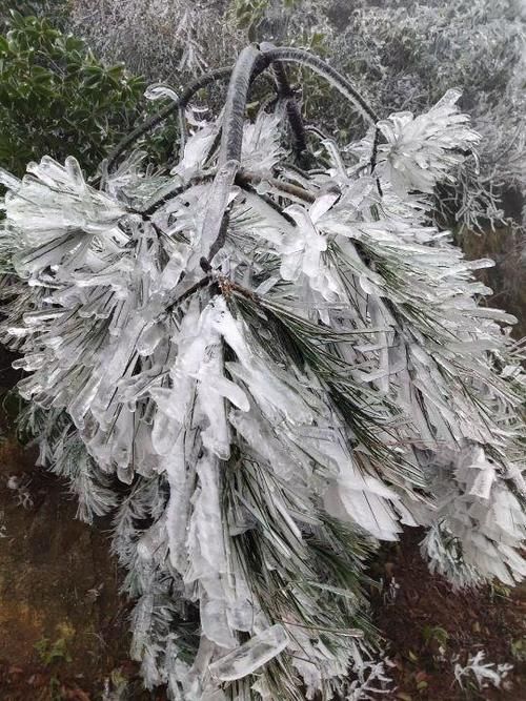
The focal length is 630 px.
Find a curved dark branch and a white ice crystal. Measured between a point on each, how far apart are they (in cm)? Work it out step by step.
Curved dark branch: pixel (167, 111), depth ~ 81.0 cm
White ice crystal: pixel (424, 145), depth ~ 77.5 cm
Offset across the image ~ 32.5 cm
Depth offset = 81.0 - 77.5 = 3.5 cm
Total distance = sqrt(offset across the image**2 + depth offset**2) = sqrt(32.5**2 + 3.5**2) = 32.7 cm
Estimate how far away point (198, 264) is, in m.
0.49
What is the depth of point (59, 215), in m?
0.50
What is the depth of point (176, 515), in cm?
44.5
